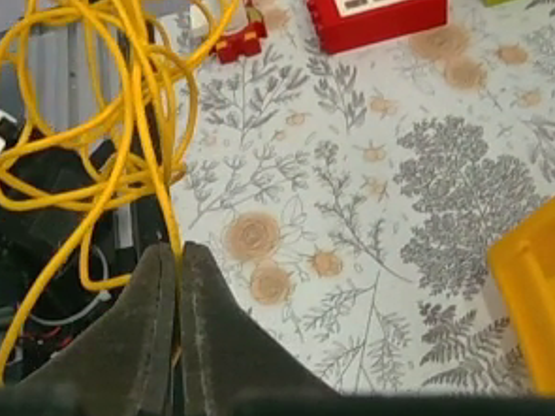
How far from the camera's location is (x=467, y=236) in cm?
49.0

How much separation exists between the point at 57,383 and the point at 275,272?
1.384 feet

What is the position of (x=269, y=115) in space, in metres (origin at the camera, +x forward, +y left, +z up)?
(0.577, 0.007, 0.072)

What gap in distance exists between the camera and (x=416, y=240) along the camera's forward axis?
49.5 cm

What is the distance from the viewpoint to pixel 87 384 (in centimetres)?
7.8

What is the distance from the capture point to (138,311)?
10.3cm

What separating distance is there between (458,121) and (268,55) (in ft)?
0.546

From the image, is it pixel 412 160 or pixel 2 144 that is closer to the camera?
pixel 2 144

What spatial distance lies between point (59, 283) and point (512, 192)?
299 millimetres

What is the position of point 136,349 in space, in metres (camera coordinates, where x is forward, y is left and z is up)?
(0.090, 0.017, -0.017)

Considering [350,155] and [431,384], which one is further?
[350,155]

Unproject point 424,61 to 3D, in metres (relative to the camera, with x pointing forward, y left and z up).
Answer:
(0.582, -0.112, 0.114)

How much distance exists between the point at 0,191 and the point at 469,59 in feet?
1.203

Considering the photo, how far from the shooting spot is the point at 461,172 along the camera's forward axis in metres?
0.519

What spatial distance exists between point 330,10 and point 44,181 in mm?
290

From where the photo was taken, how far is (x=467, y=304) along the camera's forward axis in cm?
46.4

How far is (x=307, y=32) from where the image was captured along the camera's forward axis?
62.3 centimetres

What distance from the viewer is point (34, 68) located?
0.657m

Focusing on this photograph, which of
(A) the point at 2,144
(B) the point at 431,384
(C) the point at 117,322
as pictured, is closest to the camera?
(C) the point at 117,322

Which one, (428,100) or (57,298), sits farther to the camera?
(428,100)

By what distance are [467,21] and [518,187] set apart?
0.163 meters

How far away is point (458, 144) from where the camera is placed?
533 millimetres

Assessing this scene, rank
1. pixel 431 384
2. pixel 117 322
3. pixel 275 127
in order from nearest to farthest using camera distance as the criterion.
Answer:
pixel 117 322, pixel 431 384, pixel 275 127
